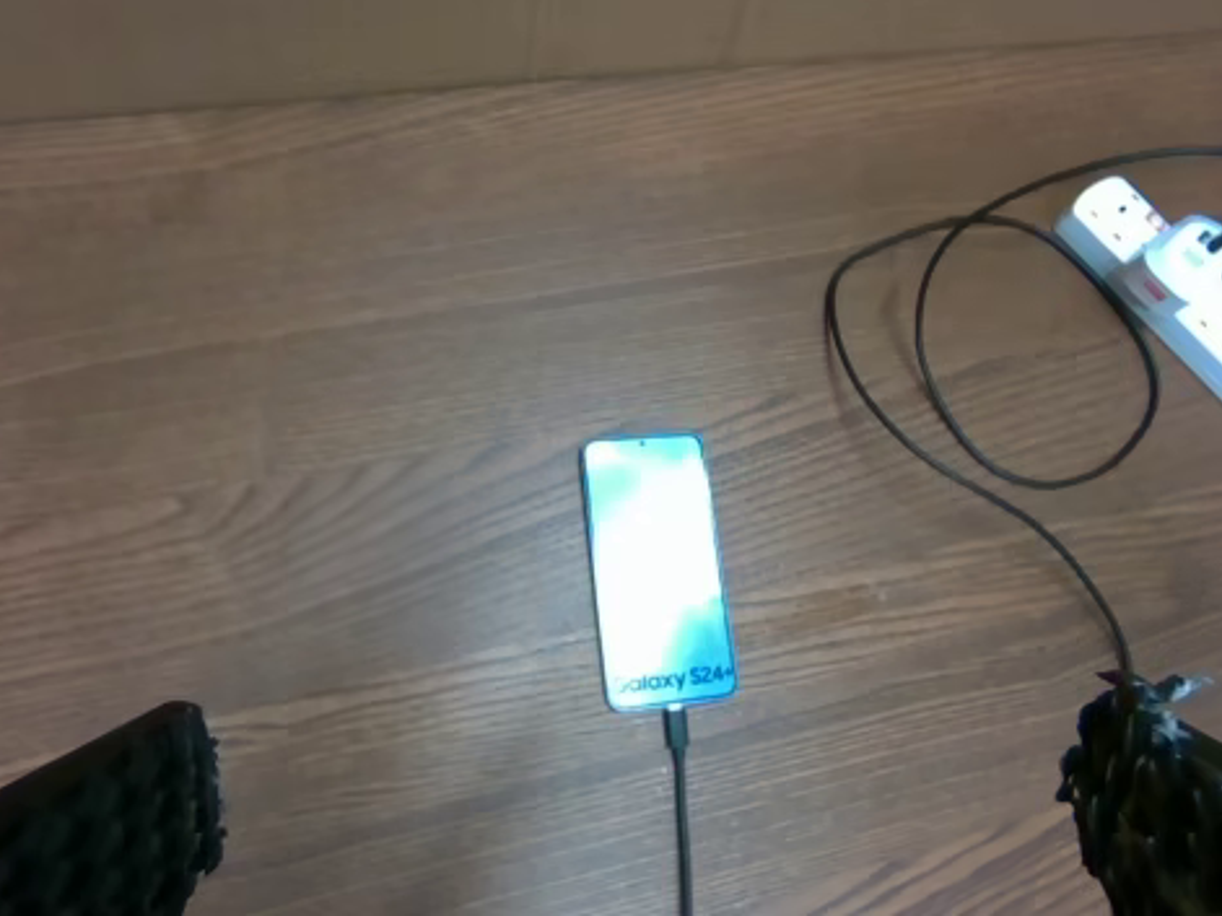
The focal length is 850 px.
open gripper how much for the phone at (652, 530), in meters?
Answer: roughly 0.074 m
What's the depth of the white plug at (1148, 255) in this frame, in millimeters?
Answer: roughly 568 mm
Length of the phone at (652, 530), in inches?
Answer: roughly 6.2 in
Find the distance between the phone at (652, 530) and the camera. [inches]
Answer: roughly 19.7 in
